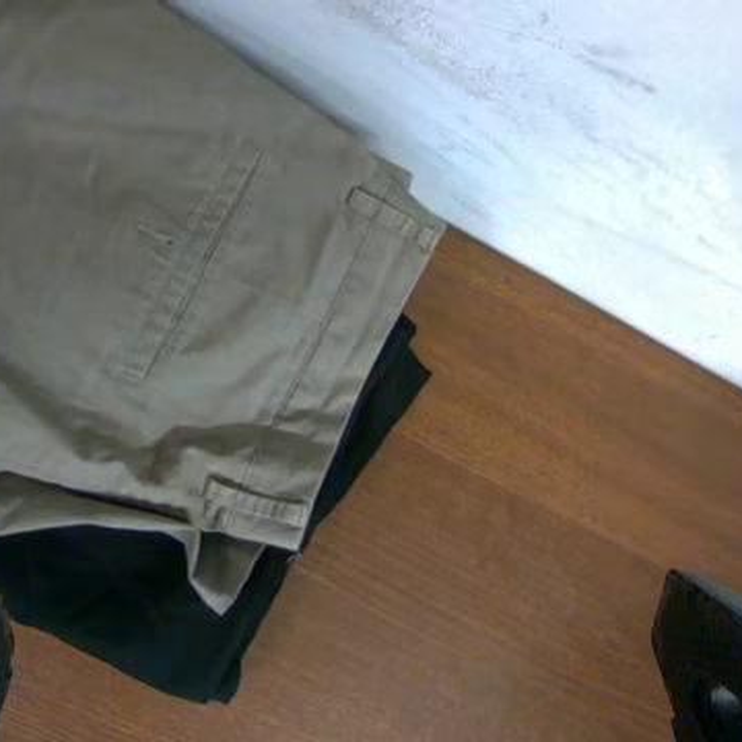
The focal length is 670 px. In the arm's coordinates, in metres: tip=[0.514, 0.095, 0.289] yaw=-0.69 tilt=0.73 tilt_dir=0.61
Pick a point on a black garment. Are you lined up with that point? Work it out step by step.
Black garment: pixel (91, 580)
Going straight down, the gripper lands at: (213, 560)
Gap right in the image: about -0.059 m
Gap up in the image: about -0.011 m
Image right, in the arm's axes = (cos(yaw), sin(yaw)) = (cos(-0.69), sin(-0.69)) = (0.771, -0.637)
Image up, in the arm's axes = (-sin(yaw), cos(yaw)) = (0.637, 0.771)
Move = gap right * image right + gap up * image up = -0.059 * (0.771, -0.637) + (-0.011) * (0.637, 0.771) = (-0.052, 0.029) m
Target = tip + move = (0.514, 0.095) + (-0.052, 0.029) = (0.462, 0.124) m
Length of the move = sqrt((-0.052)^2 + 0.029^2) = 0.060 m
Lined up (within 0.02 m)? 0.060 >= 0.02, so no
